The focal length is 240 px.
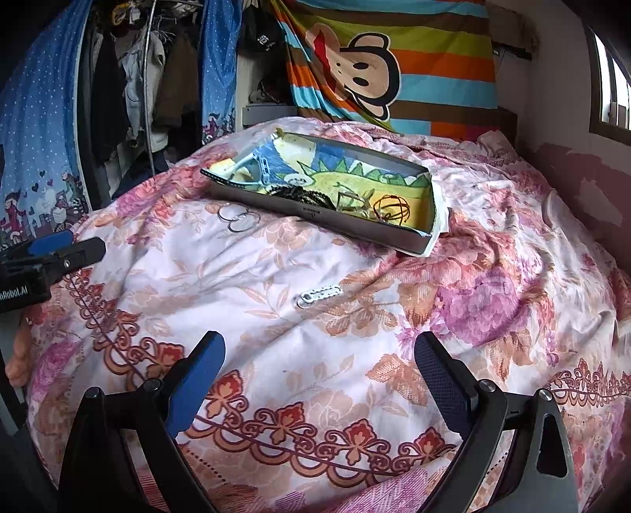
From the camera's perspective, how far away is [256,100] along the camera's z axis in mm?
1282

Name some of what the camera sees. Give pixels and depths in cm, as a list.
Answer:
- small silver clasp (319,295): 24.9 cm

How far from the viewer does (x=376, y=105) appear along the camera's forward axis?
1.31 m

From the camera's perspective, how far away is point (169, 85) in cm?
69.2

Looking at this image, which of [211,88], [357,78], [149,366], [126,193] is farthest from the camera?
[357,78]

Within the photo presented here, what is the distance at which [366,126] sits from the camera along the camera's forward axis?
1177 mm

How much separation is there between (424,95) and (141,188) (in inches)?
65.93

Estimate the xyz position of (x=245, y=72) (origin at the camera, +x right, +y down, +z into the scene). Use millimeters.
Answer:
(-455, -1237, 1130)

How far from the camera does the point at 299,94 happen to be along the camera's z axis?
110.3 cm

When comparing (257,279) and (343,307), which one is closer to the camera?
(343,307)

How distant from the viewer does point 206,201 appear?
1.156 feet

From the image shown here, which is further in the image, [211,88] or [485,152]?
[485,152]

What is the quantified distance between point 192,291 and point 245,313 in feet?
0.20

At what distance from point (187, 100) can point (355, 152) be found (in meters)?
0.94

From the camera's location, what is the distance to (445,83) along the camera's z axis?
1.10 metres

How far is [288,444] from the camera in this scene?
0.393 ft

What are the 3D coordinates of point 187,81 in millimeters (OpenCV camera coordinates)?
(-604, -861, 759)

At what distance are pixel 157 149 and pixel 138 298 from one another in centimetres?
108.6
